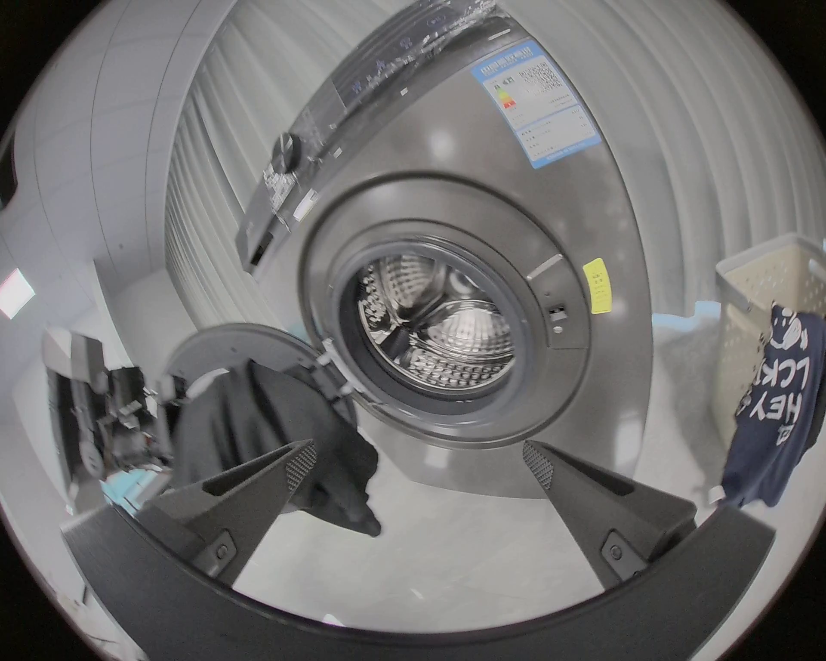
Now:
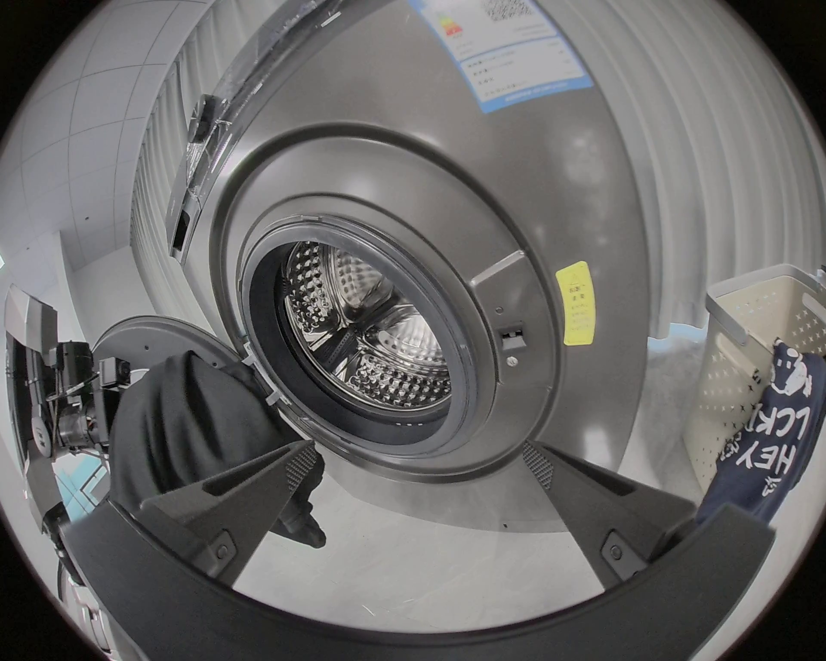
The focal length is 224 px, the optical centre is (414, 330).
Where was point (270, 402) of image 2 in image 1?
[346, 391]
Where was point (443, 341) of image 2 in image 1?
[509, 318]
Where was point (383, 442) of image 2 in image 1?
[449, 414]
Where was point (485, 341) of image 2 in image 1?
[538, 316]
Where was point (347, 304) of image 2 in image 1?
[400, 305]
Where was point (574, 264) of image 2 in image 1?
[594, 260]
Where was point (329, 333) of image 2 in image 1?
[386, 331]
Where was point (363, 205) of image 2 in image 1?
[448, 226]
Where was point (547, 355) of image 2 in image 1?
[582, 322]
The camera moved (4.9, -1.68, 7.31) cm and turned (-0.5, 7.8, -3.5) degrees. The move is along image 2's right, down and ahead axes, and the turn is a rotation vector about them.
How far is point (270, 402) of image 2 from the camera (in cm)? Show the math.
Match in image 1: (346, 391)
Lens distortion: too large to triangulate
Estimated depth ≈ 33.9 cm
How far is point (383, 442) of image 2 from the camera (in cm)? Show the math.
Match in image 1: (449, 414)
Lens distortion: too large to triangulate
Estimated depth ≈ 30.9 cm
